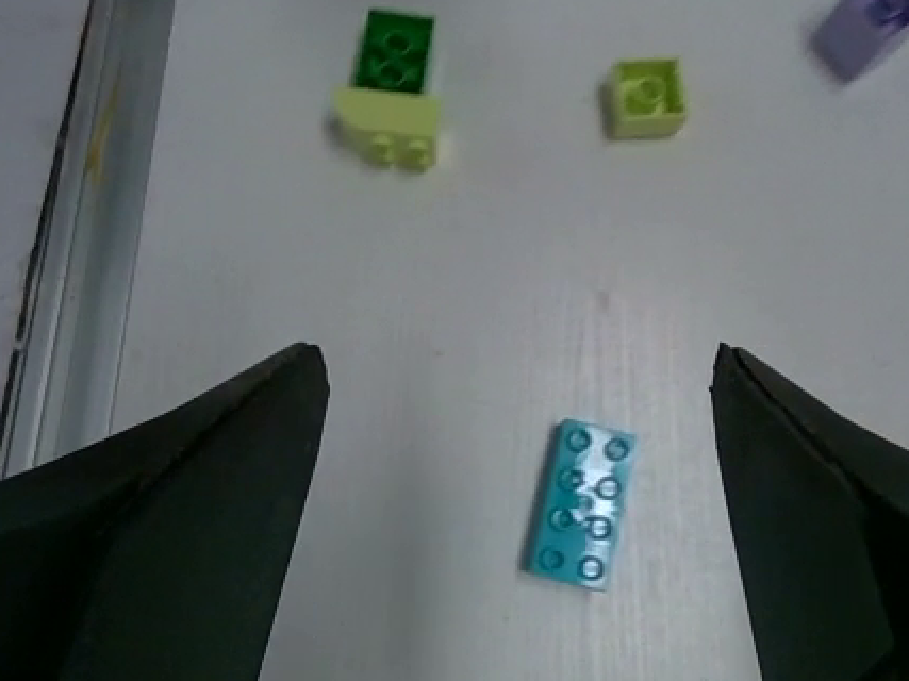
Input: If a banner gradually covered the image from the top down, which of the purple lego at (871, 22) or the blue brick at (586, 479) would be hidden first?
Output: the purple lego
Input: Sweeping the purple lego at (871, 22) away from the blue brick at (586, 479) means moving it which way in the image, left or right?
Output: right
